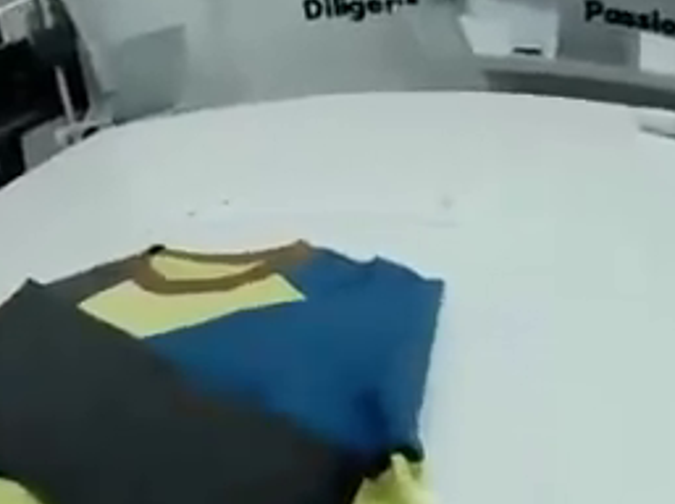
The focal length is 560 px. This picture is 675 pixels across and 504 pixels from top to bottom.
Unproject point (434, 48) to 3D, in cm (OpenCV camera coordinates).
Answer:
(27.3, -58.2, 147.1)

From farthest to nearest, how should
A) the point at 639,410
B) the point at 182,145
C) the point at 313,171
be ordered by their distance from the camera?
the point at 182,145
the point at 313,171
the point at 639,410

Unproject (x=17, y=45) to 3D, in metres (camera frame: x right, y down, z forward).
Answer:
(-1.769, -1.352, 2.729)

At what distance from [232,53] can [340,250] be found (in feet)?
8.100

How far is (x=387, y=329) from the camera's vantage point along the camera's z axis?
0.293m

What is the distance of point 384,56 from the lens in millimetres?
2536

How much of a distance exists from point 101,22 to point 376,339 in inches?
99.19

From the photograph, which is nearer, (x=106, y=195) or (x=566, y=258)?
(x=566, y=258)

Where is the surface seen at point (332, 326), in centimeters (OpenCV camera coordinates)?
(-0.3, 4.1, 30.2)

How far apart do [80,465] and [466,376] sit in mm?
189

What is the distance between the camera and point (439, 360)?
10.82 inches

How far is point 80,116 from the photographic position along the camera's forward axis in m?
2.423

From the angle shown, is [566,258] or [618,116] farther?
[618,116]

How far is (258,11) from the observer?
2509 mm

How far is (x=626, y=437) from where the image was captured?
0.215 meters

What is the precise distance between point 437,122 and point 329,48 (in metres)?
1.969

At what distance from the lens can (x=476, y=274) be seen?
35.5 cm

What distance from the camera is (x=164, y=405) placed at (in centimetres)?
25.2

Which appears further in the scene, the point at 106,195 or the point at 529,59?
the point at 529,59

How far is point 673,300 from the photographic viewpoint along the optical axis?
315 mm

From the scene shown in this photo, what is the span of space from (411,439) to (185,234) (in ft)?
1.023

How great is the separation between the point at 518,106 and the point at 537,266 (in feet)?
1.931

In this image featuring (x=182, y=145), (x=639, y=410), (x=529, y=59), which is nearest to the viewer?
(x=639, y=410)
